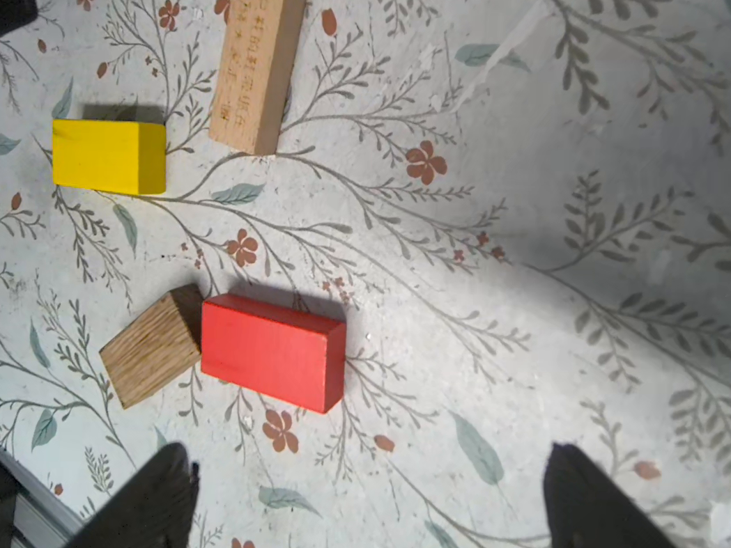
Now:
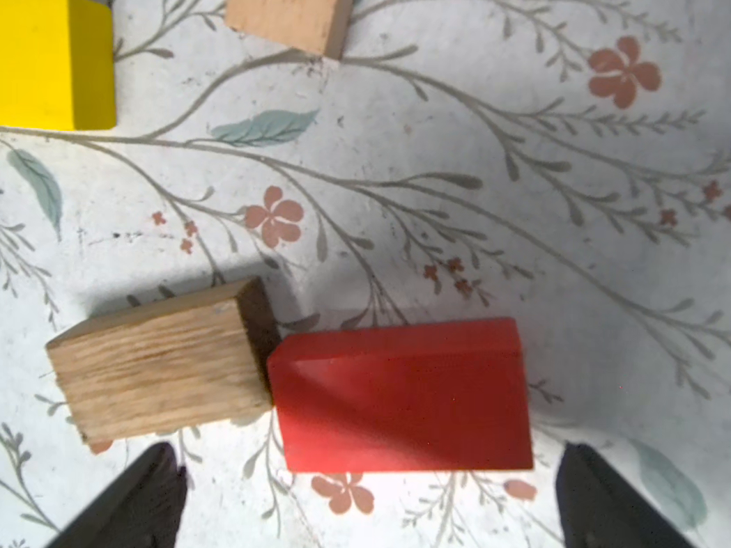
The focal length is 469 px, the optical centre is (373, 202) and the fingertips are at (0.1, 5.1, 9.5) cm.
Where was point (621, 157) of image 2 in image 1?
[428, 215]
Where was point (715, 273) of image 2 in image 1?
[490, 294]
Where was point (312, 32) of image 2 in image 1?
[247, 142]
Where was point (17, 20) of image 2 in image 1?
[116, 136]
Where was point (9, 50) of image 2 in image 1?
[111, 152]
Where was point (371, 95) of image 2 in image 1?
[292, 175]
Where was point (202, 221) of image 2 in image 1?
[205, 249]
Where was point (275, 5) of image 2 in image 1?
[231, 128]
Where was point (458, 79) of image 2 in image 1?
[337, 166]
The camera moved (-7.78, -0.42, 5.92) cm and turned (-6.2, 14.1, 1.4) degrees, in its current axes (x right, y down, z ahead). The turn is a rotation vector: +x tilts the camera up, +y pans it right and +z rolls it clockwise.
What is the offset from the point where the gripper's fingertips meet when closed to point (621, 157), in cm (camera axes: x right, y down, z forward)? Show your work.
Same point in image 1: (428, 215)
Lens distortion: small
Without the rotation = (428, 215) rotated by (6.2, -14.1, -1.4) degrees = (312, 164)
Shift in x = 312 - 621 = -309 px
Pixels from centre = 312 - 373 = -61 px
Depth = (focal length * move right - pixels from centre * move ahead) / shift = (469 * (-7.78) - (-61) * 5.92) / (-309) = (-3648.82 - (-361.12)) / (-309) = -3287.7 / (-309) = 10.6 cm
Right of the camera = (x - centre x) * depth / focal length = (621 - 373) * 10.6 / 469 = 5.6 cm
Down from the camera = (y - centre y) * depth / focal length = (157 - 202) * 10.6 / 469 = -1.0 cm
Offset = (right, down, depth) - fingertips = (5.6, -1.0, 10.6) - (0.1, 5.1, 9.5) = (5.5, -6.1, 1.1) cm
If I closed now, would that point be between the fingertips? no
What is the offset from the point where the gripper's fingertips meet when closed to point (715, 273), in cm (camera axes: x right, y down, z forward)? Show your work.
Same point in image 1: (490, 294)
Lens distortion: small
Without the rotation = (490, 294) rotated by (6.2, -14.1, -1.4) degrees = (373, 239)
Shift in x = 373 - 715 = -342 px
Pixels from centre = 373 - 373 = 0 px
Depth = (focal length * move right - pixels from centre * move ahead) / shift = (469 * (-7.78) - 0 * 5.92) / (-342) = (-3648.82 - 0) / (-342) = -3648.82 / (-342) = 10.7 cm
Right of the camera = (x - centre x) * depth / focal length = (715 - 373) * 10.7 / 469 = 7.8 cm
Down from the camera = (y - centre y) * depth / focal length = (273 - 202) * 10.7 / 469 = 1.6 cm
Offset = (right, down, depth) - fingertips = (7.8, 1.6, 10.7) - (0.1, 5.1, 9.5) = (7.7, -3.5, 1.2) cm
If I closed now, would that point be between the fingertips? no
